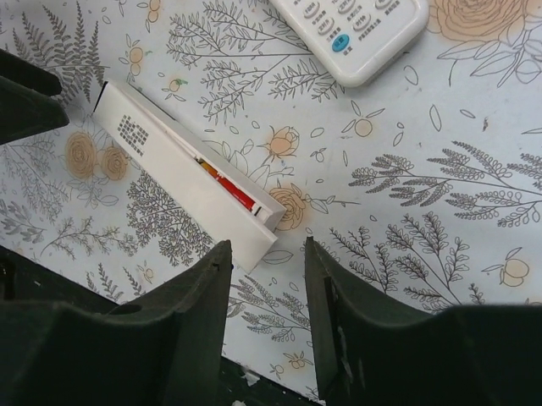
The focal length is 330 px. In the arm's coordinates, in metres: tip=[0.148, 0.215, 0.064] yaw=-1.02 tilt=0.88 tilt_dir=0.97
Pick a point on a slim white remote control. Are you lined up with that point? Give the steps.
Slim white remote control: at (354, 35)
Going straight down, the gripper lands at: (308, 232)
Error right in the picture ≈ 0.031 m
Error up in the picture ≈ 0.097 m
Picture right, in the arm's axes = (cos(yaw), sin(yaw)) = (cos(-1.02), sin(-1.02)) = (0.523, -0.852)
Picture up, in the arm's axes = (-sin(yaw), cos(yaw)) = (0.852, 0.523)
Move = error right × picture right + error up × picture up = 0.031 × (0.523, -0.852) + 0.097 × (0.852, 0.523) = (0.099, 0.024) m
Goal = tip + move = (0.148, 0.215) + (0.099, 0.024) = (0.247, 0.239) m
Length of the move = √(0.099² + 0.024²) = 0.102 m
Lined up (within 0.02 m)? 0.102 ≥ 0.02, so no
